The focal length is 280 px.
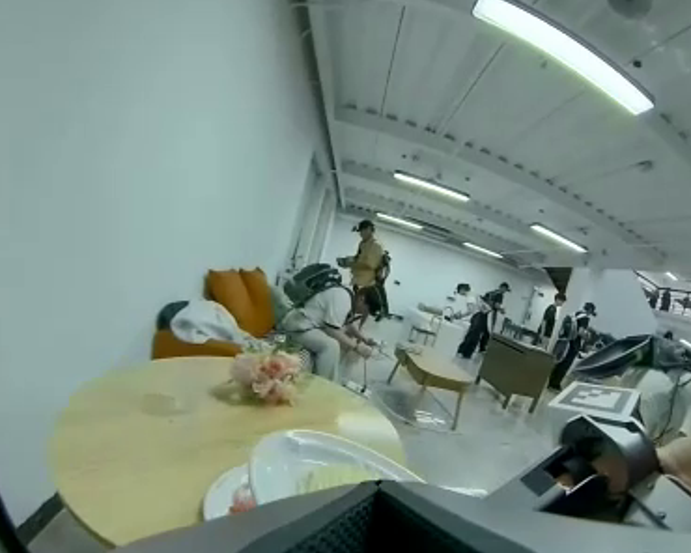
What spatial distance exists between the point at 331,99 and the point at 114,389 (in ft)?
10.831

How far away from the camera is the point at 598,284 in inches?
155.65

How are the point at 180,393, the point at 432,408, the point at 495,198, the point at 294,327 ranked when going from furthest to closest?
the point at 495,198, the point at 432,408, the point at 294,327, the point at 180,393

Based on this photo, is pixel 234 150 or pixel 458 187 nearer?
pixel 234 150

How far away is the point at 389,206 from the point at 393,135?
5.924 ft

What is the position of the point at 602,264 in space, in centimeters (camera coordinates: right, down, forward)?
(442.5, -45.5, 387.7)

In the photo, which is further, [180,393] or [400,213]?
[400,213]

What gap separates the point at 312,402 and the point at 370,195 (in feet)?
15.843

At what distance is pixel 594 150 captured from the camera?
2.198 m

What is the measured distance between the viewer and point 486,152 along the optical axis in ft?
10.702

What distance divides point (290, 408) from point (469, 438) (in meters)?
2.132

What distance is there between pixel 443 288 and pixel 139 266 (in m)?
4.414

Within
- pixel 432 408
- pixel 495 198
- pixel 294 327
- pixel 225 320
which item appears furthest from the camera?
pixel 495 198

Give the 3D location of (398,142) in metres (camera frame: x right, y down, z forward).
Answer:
(0.678, -1.822, 3.744)

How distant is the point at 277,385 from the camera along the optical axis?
50.2 centimetres

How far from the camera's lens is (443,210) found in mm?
4806

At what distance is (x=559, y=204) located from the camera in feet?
10.619

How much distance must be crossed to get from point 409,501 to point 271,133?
8.024 feet

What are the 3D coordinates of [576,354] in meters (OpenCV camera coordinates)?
(3.579, 1.041, 3.435)

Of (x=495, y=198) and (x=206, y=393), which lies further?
(x=495, y=198)

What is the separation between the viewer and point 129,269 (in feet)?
3.279

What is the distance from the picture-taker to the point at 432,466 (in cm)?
149.2

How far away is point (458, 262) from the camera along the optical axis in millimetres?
4747
